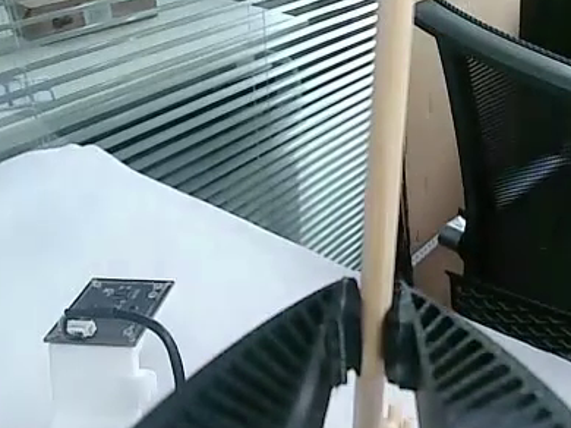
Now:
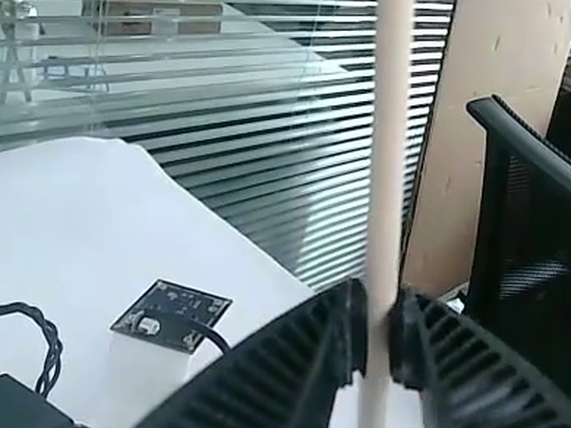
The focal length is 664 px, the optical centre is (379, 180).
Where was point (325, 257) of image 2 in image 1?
[325, 210]
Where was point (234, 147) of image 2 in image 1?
[202, 122]
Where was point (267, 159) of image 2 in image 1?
[239, 126]
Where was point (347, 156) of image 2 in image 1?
[322, 102]
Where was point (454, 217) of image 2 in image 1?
[446, 137]
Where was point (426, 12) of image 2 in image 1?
out of view
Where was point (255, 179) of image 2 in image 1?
[233, 150]
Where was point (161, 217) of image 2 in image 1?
[136, 210]
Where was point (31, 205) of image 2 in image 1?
[0, 231]
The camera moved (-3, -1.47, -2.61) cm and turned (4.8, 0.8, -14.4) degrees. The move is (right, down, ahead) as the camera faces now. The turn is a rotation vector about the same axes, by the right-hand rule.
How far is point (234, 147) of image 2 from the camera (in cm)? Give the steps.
In image 1: (202, 122)
Lens distortion: small
Corrected for the turn = (202, 122) rotated by (-4.8, -0.8, 14.4) degrees = (206, 134)
Disparity in x = 206 − 234 = -28 px
Pixels from centre = 206 − 379 = -173 px
Depth = (focal length × move right − pixels from centre × move ahead) ÷ disparity = (664 × (-3) − (-173) × (-2.61)) ÷ (-28) = (-1992 − 451.53) ÷ (-28) = -2443.53 ÷ (-28) = 87.3 cm
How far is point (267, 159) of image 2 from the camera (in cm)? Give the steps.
In image 1: (239, 126)
Lens distortion: small
Corrected for the turn = (239, 126) rotated by (-4.8, -0.8, 14.4) degrees = (241, 147)
Disparity in x = 241 − 267 = -26 px
Pixels from centre = 241 − 379 = -138 px
Depth = (focal length × move right − pixels from centre × move ahead) ÷ disparity = (664 × (-3) − (-138) × (-2.61)) ÷ (-26) = (-1992 − 360.18) ÷ (-26) = -2352.18 ÷ (-26) = 90.5 cm
